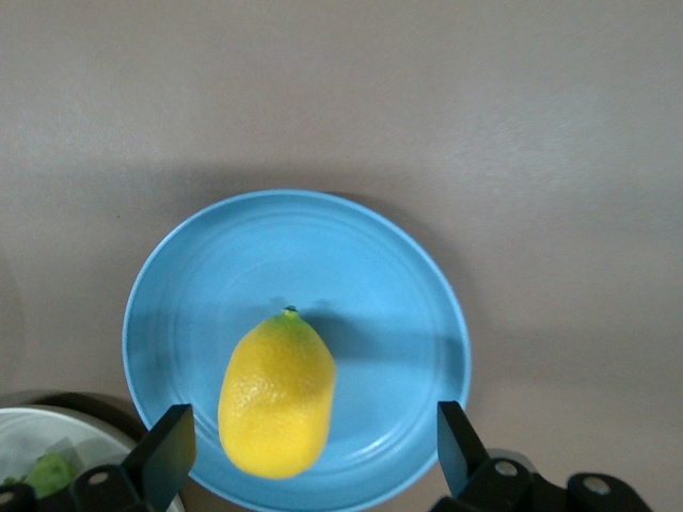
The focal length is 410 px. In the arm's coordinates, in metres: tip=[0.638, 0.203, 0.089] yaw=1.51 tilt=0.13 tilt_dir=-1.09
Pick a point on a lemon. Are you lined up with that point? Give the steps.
Lemon: pixel (279, 383)
Going straight down, the gripper lands at: (340, 331)
Error right in the image ~ -0.024 m
Error up in the image ~ -0.007 m
Image right, in the arm's axes = (cos(yaw), sin(yaw)) = (cos(1.51), sin(1.51)) = (0.061, 0.998)
Image up, in the arm's axes = (-sin(yaw), cos(yaw)) = (-0.998, 0.061)
Move = error right * image right + error up * image up = -0.024 * (0.061, 0.998) + (-0.007) * (-0.998, 0.061) = (0.006, -0.024) m
Target = tip + move = (0.638, 0.203) + (0.006, -0.024) = (0.644, 0.179) m
Length of the move = sqrt(0.006**2 + (-0.024)**2) = 0.025 m
Lined up (within 0.02 m)? 0.025 >= 0.02, so no
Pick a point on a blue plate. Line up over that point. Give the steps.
Blue plate: pixel (257, 253)
Going straight down, the gripper lands at: (340, 331)
Error right in the image ~ -0.047 m
Error up in the image ~ 0.048 m
Image right, in the arm's axes = (cos(yaw), sin(yaw)) = (cos(1.51), sin(1.51)) = (0.061, 0.998)
Image up, in the arm's axes = (-sin(yaw), cos(yaw)) = (-0.998, 0.061)
Move = error right * image right + error up * image up = -0.047 * (0.061, 0.998) + 0.048 * (-0.998, 0.061) = (-0.051, -0.044) m
Target = tip + move = (0.638, 0.203) + (-0.051, -0.044) = (0.587, 0.159) m
Length of the move = sqrt((-0.051)**2 + (-0.044)**2) = 0.067 m
Lined up already (within 0.02 m)? 0.067 >= 0.02, so no
